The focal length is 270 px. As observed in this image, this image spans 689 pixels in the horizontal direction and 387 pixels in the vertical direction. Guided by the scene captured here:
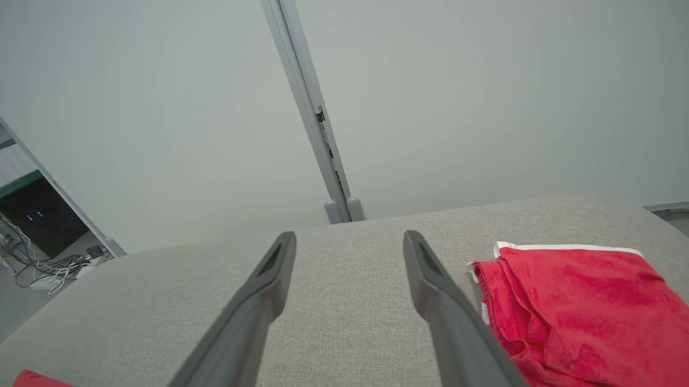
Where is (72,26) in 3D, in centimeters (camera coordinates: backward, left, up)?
(-65.4, 68.1, 42.0)

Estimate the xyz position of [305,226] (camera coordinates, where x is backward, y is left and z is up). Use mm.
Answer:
(-864, 129, -109)

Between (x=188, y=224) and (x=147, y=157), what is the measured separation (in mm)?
255

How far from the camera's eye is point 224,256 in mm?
458

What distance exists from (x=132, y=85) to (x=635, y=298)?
1022 millimetres

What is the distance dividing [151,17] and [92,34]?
182 millimetres

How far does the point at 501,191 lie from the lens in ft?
2.313

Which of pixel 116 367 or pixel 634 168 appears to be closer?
pixel 116 367

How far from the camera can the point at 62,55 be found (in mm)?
693

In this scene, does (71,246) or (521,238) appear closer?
(521,238)

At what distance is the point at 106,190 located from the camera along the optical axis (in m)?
0.912

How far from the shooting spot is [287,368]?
0.239 m

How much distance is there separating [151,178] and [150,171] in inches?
1.10

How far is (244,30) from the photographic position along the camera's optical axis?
2.014 feet

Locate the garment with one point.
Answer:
(37,380)

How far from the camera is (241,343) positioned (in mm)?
61

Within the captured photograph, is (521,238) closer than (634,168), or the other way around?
(521,238)

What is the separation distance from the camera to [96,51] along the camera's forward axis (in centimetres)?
67.9
